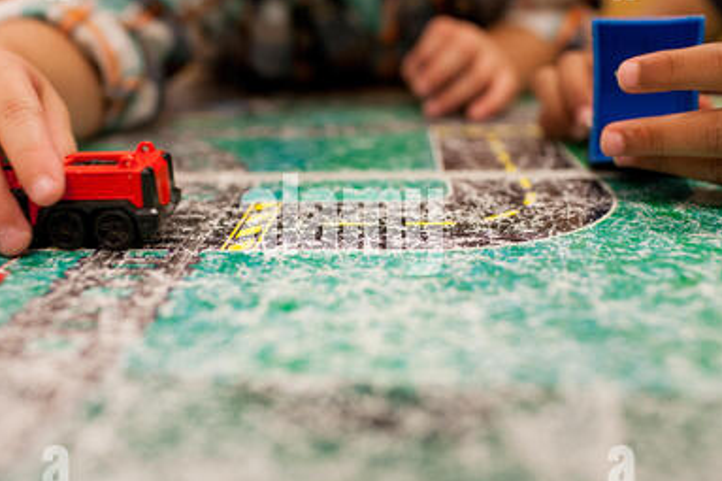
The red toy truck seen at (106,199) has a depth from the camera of 31.2 cm.
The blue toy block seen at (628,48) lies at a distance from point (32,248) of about 25.9 cm.
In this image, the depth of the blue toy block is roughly 36.3 cm.
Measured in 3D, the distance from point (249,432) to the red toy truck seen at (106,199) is 13.0 cm.
